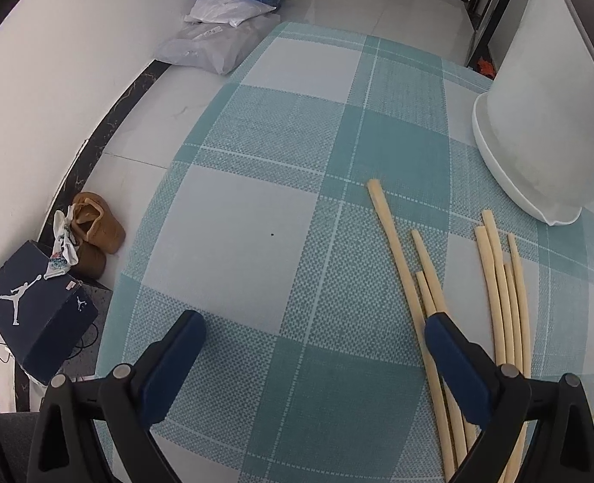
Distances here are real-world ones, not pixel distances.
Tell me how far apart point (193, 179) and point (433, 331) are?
139 millimetres

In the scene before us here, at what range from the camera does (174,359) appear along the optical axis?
0.079m

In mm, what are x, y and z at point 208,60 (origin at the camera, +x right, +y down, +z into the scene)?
(-300, -586, 686)

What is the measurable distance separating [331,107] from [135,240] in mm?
139

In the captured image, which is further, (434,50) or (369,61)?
(434,50)

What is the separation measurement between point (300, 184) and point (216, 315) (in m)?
0.076

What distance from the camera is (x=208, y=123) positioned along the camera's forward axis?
14.8cm

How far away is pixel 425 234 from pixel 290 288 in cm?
7.2

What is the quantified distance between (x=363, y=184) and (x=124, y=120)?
961mm

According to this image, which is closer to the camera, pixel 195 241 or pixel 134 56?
pixel 195 241

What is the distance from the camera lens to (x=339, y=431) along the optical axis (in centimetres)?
9.5

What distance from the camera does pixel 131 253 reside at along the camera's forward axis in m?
0.123

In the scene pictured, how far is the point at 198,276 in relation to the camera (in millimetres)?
119

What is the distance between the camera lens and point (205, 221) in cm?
12.8

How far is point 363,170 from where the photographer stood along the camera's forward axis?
135mm

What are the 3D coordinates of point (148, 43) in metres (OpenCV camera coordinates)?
(-0.554, -0.713, 0.648)

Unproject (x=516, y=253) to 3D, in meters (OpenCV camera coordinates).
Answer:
(0.127, 0.007, 0.115)

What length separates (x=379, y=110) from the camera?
0.149 meters

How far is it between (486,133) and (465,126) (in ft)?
0.094

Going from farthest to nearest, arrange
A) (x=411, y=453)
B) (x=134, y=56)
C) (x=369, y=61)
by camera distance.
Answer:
1. (x=134, y=56)
2. (x=369, y=61)
3. (x=411, y=453)

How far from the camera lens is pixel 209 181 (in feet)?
0.442

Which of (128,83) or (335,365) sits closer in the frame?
(335,365)

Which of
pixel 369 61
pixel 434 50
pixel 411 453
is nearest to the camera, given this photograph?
pixel 411 453
